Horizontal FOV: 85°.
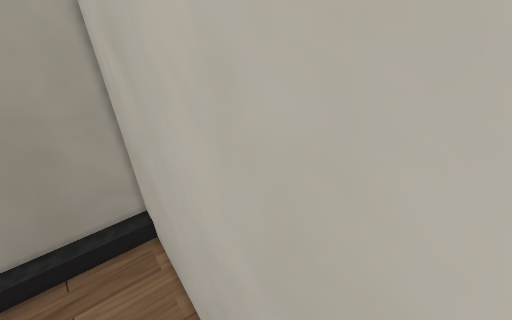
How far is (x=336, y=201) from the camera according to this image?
0.18 metres

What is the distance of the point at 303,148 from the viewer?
0.19 metres

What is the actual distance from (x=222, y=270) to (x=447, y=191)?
46.1 cm

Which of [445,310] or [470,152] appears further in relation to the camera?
[445,310]

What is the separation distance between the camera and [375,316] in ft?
0.62

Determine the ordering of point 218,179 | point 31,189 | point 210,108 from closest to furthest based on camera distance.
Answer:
point 210,108 < point 218,179 < point 31,189

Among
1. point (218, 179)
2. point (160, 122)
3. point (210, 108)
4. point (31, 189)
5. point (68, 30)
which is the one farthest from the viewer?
point (31, 189)

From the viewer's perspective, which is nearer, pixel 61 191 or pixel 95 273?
pixel 61 191

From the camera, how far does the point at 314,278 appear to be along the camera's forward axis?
0.24 meters

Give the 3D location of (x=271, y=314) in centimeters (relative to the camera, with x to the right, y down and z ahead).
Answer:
(2.1, 20.5, 36.9)

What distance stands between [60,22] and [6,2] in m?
0.12

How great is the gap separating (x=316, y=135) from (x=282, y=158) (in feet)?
0.15

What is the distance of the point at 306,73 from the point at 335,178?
0.07 metres

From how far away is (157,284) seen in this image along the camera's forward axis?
1.25 meters

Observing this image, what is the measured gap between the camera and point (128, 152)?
1171 mm

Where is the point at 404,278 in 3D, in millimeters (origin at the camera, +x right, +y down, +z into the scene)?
(83, 66, 156)

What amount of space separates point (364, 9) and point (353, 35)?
12 mm

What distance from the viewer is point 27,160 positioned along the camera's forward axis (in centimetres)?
98.3

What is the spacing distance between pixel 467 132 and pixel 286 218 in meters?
0.16

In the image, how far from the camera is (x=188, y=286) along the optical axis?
1076mm

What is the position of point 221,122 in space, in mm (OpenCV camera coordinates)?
(-35, -39, 286)

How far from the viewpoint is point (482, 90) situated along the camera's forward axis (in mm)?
96

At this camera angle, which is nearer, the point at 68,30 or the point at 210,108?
the point at 210,108
